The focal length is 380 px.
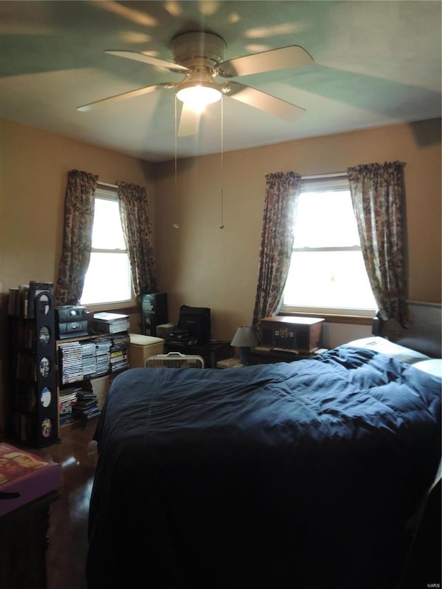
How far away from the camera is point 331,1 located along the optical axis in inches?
66.7

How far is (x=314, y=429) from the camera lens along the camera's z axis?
5.50ft

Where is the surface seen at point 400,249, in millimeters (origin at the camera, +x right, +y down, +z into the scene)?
(1533, -384, 3219)

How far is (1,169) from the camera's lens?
3131 millimetres

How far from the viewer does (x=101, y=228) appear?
414cm

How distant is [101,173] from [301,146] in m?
2.09

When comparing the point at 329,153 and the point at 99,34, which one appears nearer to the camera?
the point at 99,34

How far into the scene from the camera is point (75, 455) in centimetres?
287

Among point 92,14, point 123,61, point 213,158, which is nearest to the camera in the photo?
point 92,14

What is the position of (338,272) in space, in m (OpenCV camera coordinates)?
(1.16, -0.22, 3.70)

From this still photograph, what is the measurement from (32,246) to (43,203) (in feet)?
1.37

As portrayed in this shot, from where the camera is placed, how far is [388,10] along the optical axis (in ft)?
5.77

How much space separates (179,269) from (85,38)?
9.02 feet

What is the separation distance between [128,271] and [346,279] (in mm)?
2444

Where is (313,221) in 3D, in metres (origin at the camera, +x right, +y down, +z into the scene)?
(0.93, -0.74, 3.79)

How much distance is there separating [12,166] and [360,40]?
2.81 meters

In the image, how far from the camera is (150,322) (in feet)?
14.2

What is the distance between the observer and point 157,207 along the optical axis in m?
4.65

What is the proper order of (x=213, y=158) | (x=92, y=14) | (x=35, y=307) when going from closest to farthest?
(x=92, y=14)
(x=35, y=307)
(x=213, y=158)

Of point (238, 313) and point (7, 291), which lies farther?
point (238, 313)

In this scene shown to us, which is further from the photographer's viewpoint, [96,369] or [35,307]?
[96,369]

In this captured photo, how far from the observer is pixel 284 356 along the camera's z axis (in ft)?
11.0

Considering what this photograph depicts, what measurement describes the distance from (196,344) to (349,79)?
2690mm
